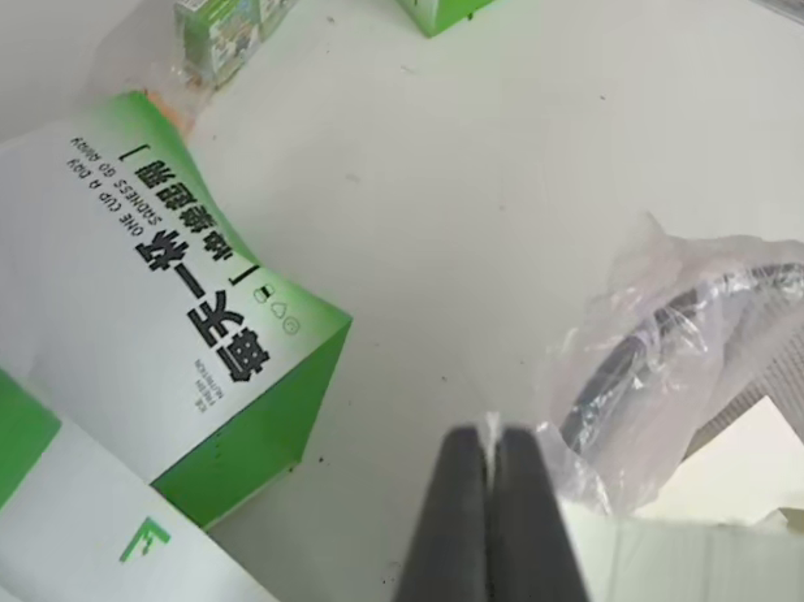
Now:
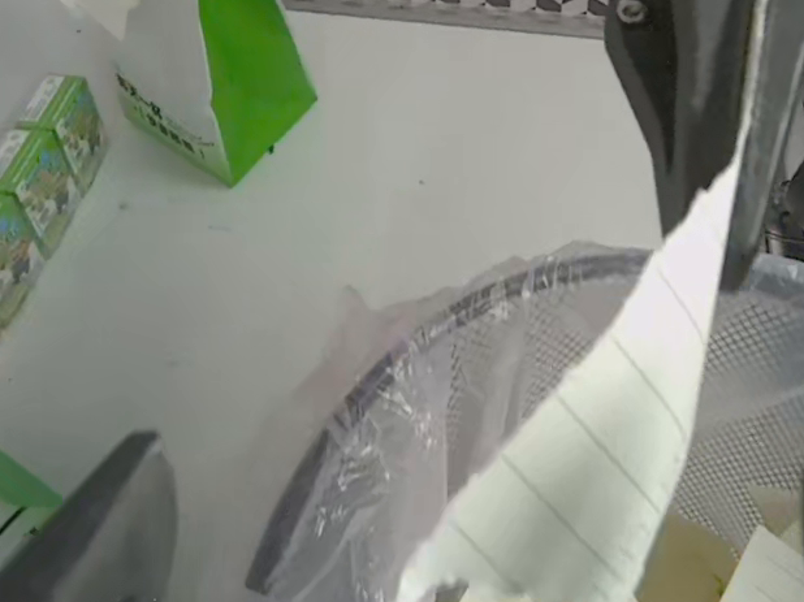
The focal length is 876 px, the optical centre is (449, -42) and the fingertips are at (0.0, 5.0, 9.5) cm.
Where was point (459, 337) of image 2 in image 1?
[755, 299]
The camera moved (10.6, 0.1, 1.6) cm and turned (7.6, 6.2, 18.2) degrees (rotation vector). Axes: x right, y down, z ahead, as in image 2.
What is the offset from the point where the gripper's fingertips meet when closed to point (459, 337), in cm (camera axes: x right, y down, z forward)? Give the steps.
Same point in image 1: (755, 299)
Lens distortion: small
With the camera's turn undone = (755, 299) rotated by (-7.6, -6.2, -18.2) degrees = (776, 320)
Shift in x = 776 - 459 = 317 px
Pixels from centre = 776 - 449 = 327 px
Depth = (focal length · move right - pixels from centre · move ahead) / shift = (876 · 10.6 - 327 · 1.6) / 317 = (9285.6 - 523.2) / 317 = 8762.4 / 317 = 27.6 cm
Right of the camera ≈ 0.2 cm
Down from the camera ≈ 11.2 cm
Offset = (right, down, depth) - fingertips = (0.2, 11.2, 27.6) - (0.0, 5.0, 9.5) = (0.2, 6.2, 18.1) cm
If I closed now, would that point be between the fingertips? no
